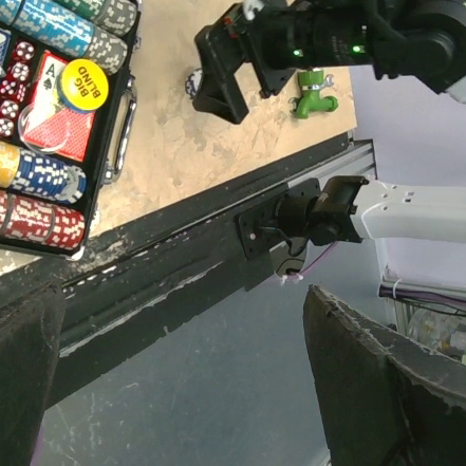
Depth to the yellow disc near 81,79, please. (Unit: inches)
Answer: Approx. 17.6 inches
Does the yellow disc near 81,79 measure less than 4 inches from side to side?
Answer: Yes
